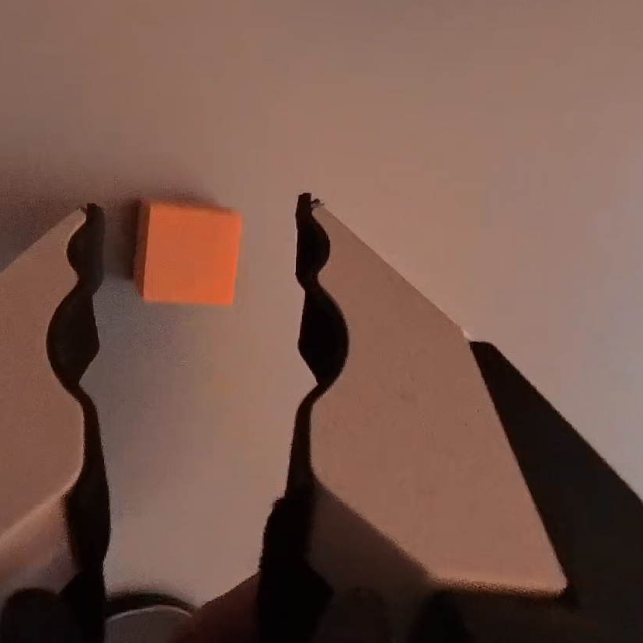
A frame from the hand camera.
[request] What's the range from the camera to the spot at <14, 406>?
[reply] 0.076m
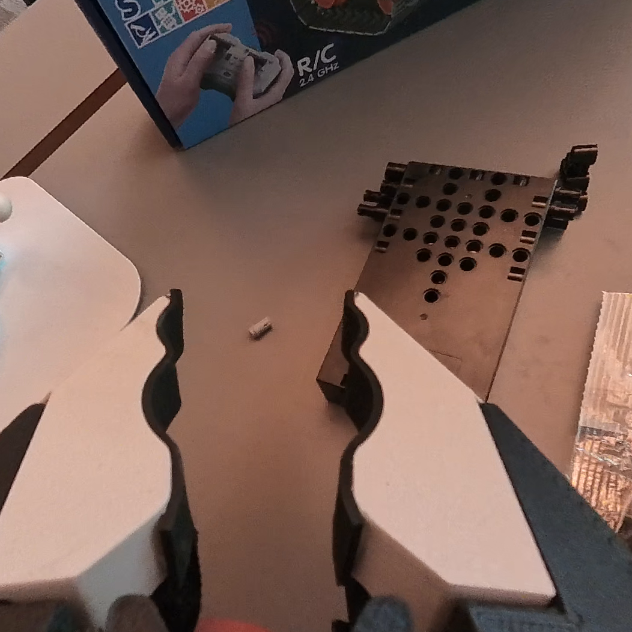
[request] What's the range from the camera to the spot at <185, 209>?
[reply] 0.263m
